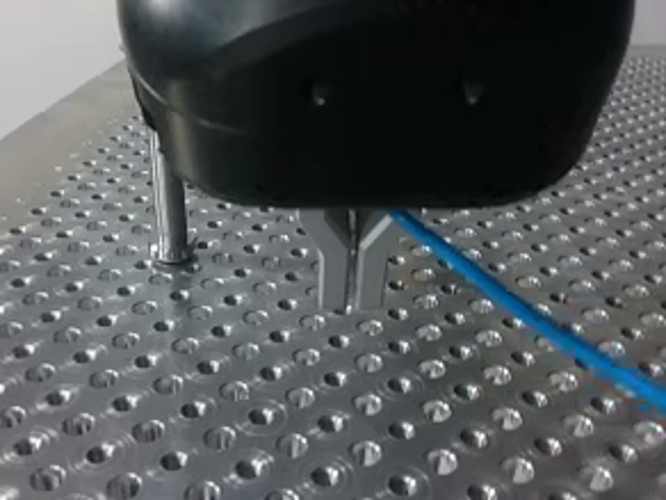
the point at [3, 462] camera distance ... 17.7 centimetres
d(the point at [361, 375], the point at [222, 281]) ... 7.5 centimetres
the point at [179, 199] depth value ... 26.4 centimetres
depth reading for the point at [361, 375] ... 21.7 centimetres
depth to the point at [195, 204] ... 32.1 centimetres
estimated 3D distance, the point at [496, 238] to the point at [195, 204] ... 13.7 centimetres
how much farther the point at [496, 238] is than the point at [222, 281] ... 4.3 centimetres
point-to-point distance the point at [3, 462]–the point at [17, 179] ... 19.8 centimetres
